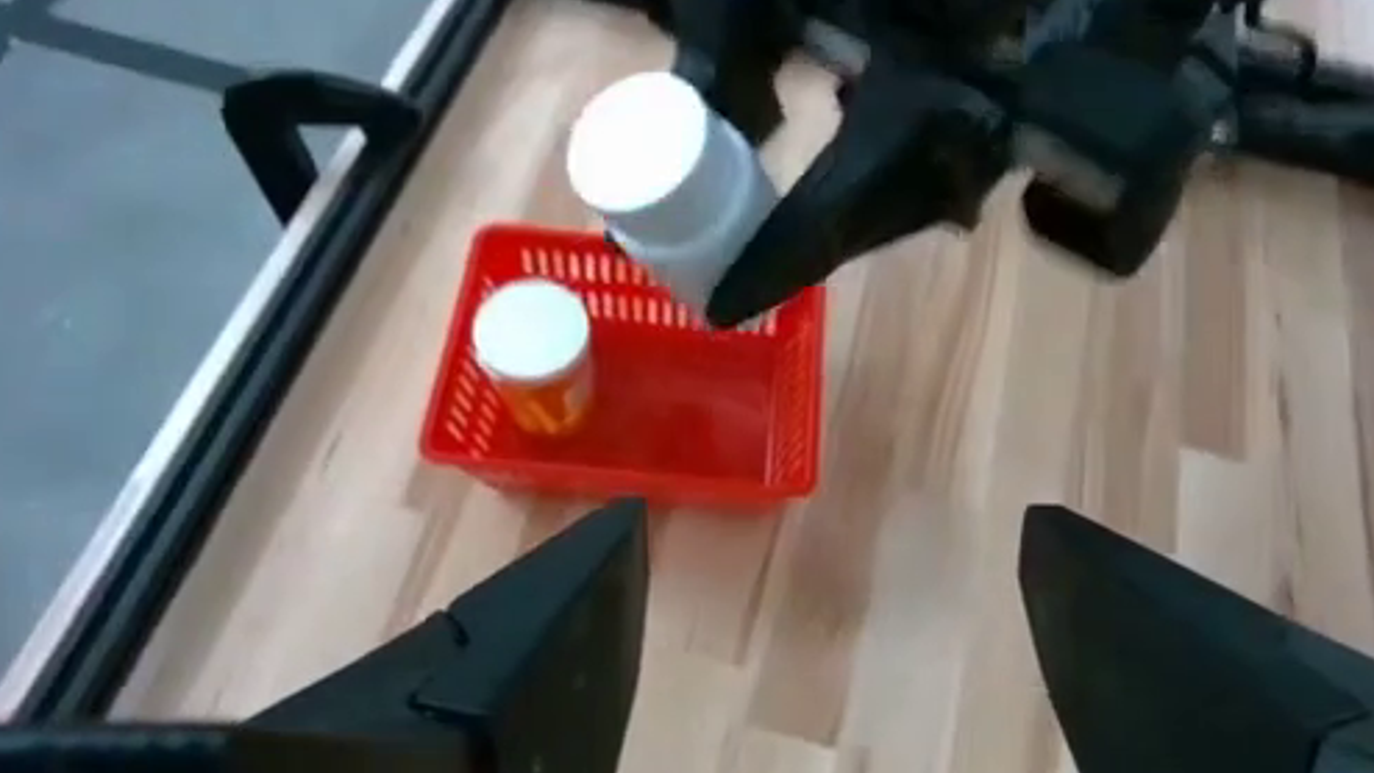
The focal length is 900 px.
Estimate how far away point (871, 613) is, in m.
0.381
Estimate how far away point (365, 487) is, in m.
0.387
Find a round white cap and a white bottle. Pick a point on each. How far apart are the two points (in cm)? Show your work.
Round white cap: pixel (532, 326), depth ≈ 35.2 cm
White bottle: pixel (668, 176), depth ≈ 19.8 cm
Difference in the image plane ≈ 7.3 cm
Depth difference = 35.2 - 19.8 = 15.4 cm
Total distance = √(difference in the image plane² + depth difference²) = √(7.3² + 15.4²) = 17.0 cm
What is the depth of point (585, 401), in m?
0.390
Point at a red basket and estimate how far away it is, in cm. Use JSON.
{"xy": [699, 432], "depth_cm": 41.1}
